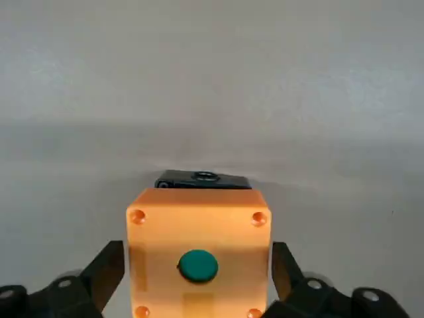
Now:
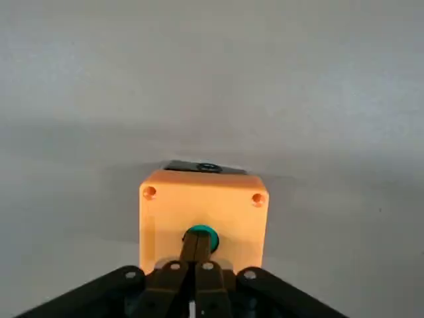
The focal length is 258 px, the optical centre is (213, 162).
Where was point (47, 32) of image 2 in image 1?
[25, 37]
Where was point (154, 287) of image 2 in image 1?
on the gripper
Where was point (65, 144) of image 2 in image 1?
[51, 157]
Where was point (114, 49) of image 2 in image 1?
[98, 53]
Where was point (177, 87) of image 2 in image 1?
[168, 91]
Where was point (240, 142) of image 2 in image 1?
[239, 147]
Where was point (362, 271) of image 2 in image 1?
[375, 279]
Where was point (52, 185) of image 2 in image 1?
[40, 201]
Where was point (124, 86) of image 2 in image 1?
[111, 92]
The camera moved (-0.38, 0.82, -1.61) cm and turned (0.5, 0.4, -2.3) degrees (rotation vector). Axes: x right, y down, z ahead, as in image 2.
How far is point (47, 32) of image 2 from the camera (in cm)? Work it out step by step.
Same point in image 1: (25, 37)
Lens distortion: small
Without the rotation = (25, 37) rotated by (-0.5, -0.4, 2.3) degrees = (28, 32)
Disparity in x = 28 − 47 = -19 px
Pixels from centre = 28 − 213 = -185 px
Depth = (focal length × move right − pixels from centre × move ahead) ÷ disparity = (258 × (-0.38) − (-185) × (-1.61)) ÷ (-19) = (-98.04 − 297.85) ÷ (-19) = -395.89 ÷ (-19) = 20.8 cm
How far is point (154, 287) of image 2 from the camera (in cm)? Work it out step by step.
Same point in image 1: it moves with the camera, so can't triangulate
Depth by eye ≈ 9.0 cm
